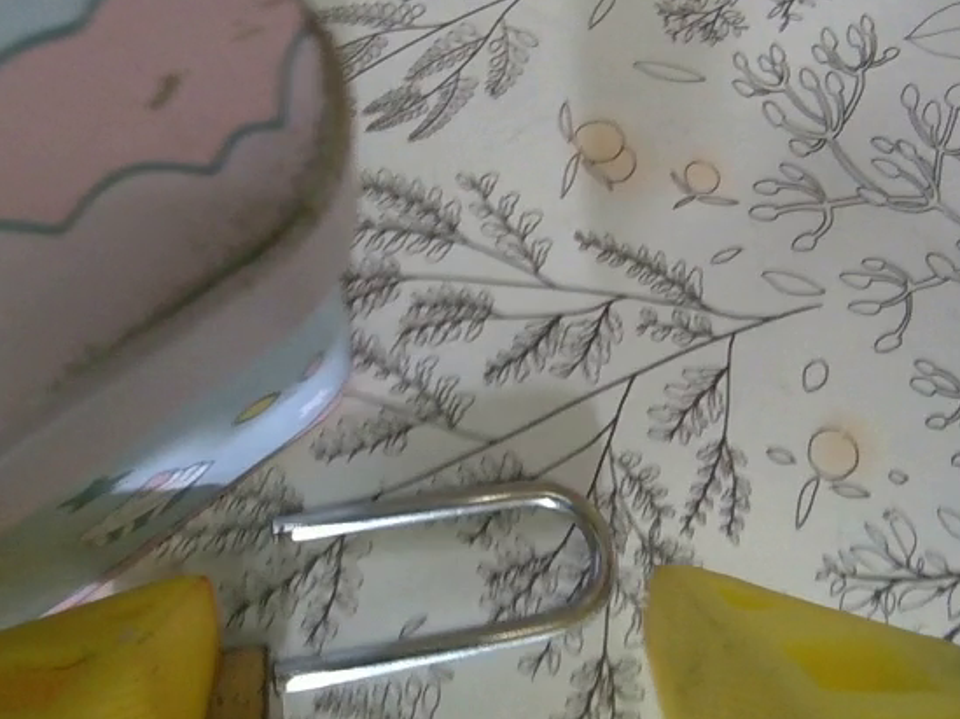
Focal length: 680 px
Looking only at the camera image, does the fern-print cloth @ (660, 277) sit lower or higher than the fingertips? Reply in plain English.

In the camera image, the fern-print cloth @ (660, 277) appears higher than the fingertips.

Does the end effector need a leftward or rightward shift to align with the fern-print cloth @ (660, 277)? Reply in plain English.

The fern-print cloth? right.

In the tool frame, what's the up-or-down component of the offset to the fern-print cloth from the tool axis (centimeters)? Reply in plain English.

Move 3.1cm up.

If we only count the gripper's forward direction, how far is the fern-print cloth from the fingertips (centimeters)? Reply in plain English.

The fern-print cloth: 4.8cm.

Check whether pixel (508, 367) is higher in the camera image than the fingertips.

Yes.

